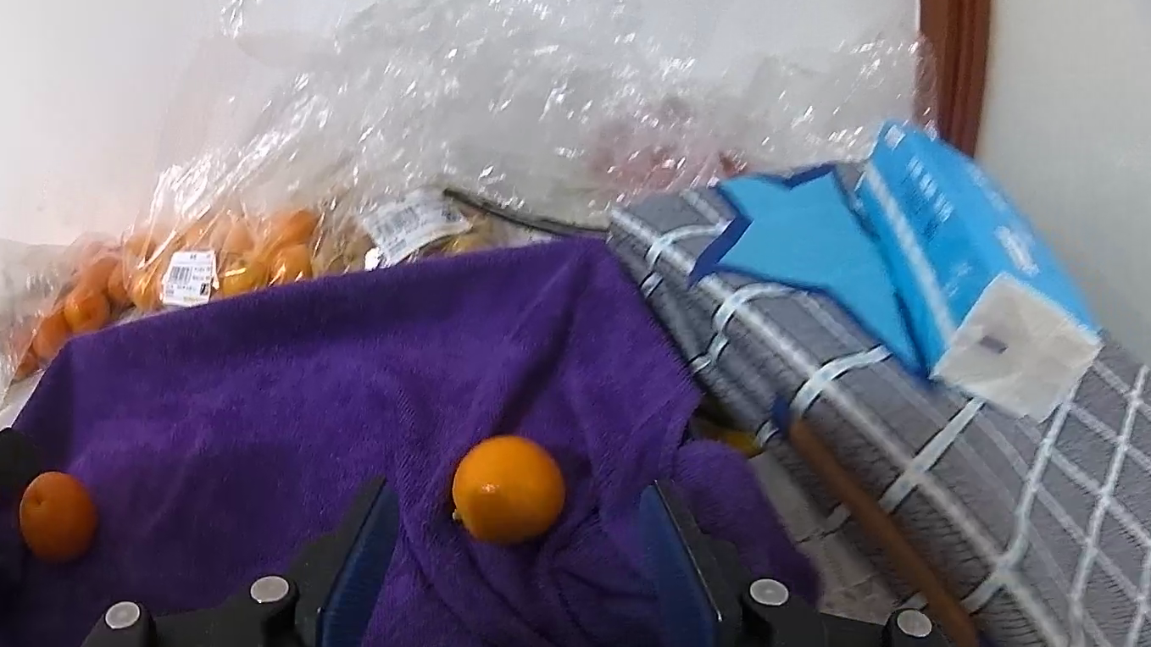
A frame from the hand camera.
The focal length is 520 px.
point-to-point distance the small kumquat-like fruit at pixel x=509, y=489–the blue tissue pack at pixel x=959, y=273 (cm) ... 18.7
true width of the small kumquat-like fruit at pixel x=509, y=489 (cm) ... 3.5
